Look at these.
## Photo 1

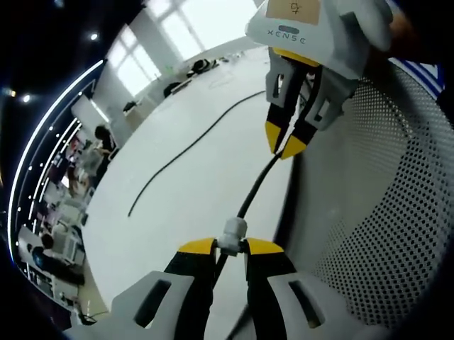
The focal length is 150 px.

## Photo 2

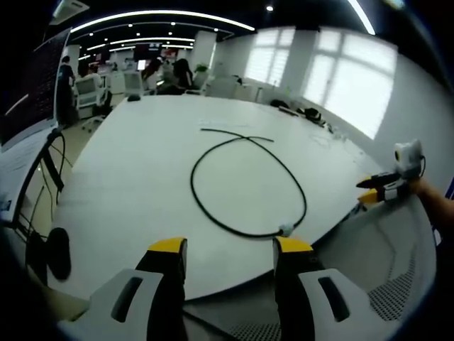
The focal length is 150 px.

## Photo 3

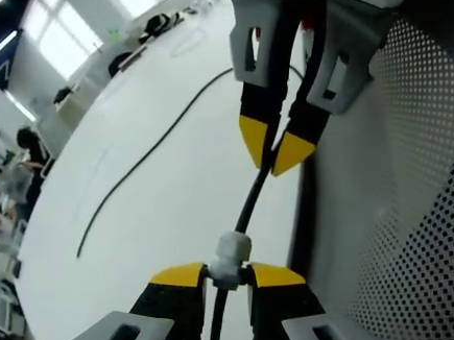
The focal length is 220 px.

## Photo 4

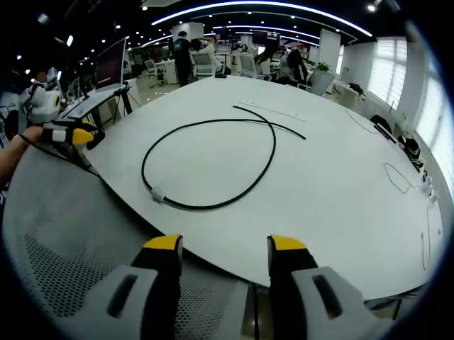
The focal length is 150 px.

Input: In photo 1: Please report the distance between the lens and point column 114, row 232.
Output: Point column 114, row 232 sits about 39.9 cm away.
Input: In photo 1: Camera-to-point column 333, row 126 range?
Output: Point column 333, row 126 sits about 28.8 cm away.
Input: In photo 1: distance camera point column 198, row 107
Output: Maybe 66.3 cm.
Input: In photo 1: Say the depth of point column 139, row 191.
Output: 46.4 cm or so.
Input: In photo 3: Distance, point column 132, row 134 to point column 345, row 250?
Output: It's about 55.9 cm.
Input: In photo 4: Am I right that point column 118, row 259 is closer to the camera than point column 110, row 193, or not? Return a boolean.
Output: true
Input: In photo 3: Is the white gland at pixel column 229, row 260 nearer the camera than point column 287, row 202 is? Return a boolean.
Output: true
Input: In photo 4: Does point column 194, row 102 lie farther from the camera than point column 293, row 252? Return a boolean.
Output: true
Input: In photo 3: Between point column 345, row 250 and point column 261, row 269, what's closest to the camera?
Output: Point column 261, row 269.
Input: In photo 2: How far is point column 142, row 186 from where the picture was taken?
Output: Approximately 28.9 cm.
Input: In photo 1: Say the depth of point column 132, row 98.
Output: About 282.6 cm.
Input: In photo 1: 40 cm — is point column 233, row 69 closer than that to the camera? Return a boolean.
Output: false
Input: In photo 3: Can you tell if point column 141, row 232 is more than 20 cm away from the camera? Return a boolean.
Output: true
